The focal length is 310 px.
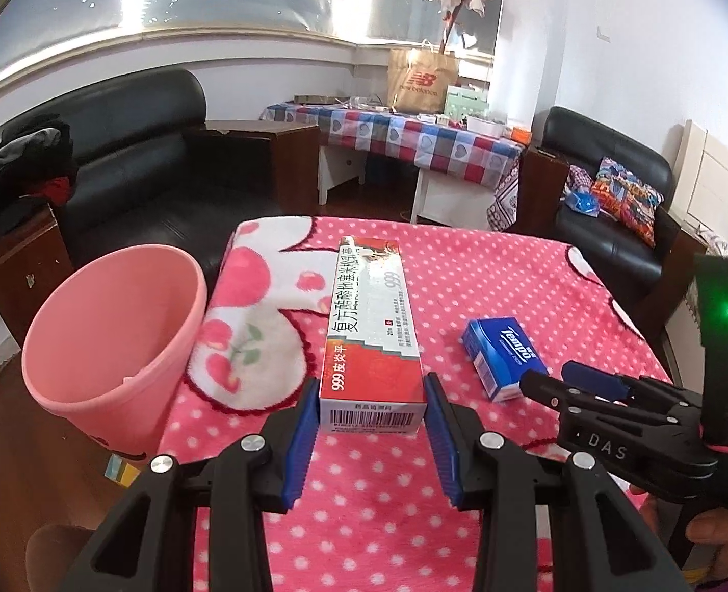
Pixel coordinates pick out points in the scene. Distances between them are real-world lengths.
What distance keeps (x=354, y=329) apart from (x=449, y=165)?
1251 millimetres

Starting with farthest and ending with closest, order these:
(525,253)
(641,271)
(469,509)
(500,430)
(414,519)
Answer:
(641,271) → (525,253) → (500,430) → (414,519) → (469,509)

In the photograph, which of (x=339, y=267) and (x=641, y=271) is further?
(x=641, y=271)

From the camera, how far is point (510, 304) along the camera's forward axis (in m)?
0.333

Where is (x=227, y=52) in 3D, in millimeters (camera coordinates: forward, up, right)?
(1027, 1127, -641)

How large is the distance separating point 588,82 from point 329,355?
6.628ft

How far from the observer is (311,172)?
0.870m

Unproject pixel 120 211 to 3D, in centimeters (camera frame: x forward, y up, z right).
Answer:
(74.1, 27.1, -76.7)

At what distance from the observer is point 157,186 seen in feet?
2.732

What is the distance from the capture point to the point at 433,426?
9.8 cm

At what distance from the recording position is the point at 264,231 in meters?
0.375

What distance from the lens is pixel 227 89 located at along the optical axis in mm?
1185

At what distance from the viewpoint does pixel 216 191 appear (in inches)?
33.87

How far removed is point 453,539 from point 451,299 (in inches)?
9.34

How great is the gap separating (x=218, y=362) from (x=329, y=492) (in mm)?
131

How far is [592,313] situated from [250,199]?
84.6cm

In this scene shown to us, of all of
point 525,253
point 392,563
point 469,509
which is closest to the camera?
point 469,509

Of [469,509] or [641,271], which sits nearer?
[469,509]

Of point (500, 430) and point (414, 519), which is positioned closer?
point (414, 519)

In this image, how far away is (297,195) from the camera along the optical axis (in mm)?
866

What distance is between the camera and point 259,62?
1.241 metres

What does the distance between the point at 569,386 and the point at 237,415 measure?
0.716 ft

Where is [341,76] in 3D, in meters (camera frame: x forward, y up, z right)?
(1.831, 1.554, -0.172)
